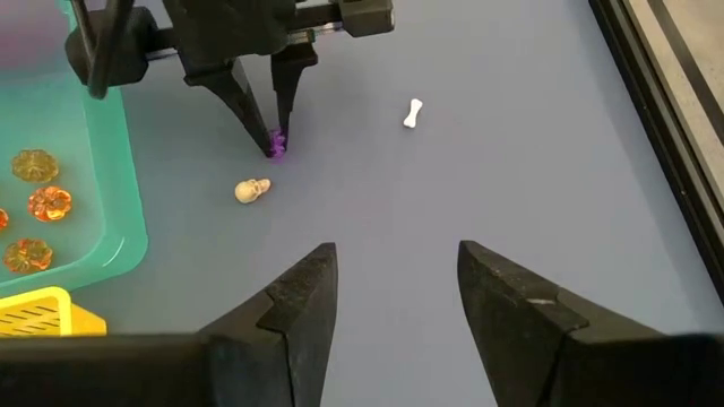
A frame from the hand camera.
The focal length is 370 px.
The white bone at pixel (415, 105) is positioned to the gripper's right.
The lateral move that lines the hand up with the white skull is 8.7 cm to the left.
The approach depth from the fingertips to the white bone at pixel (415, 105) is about 20.9 cm.
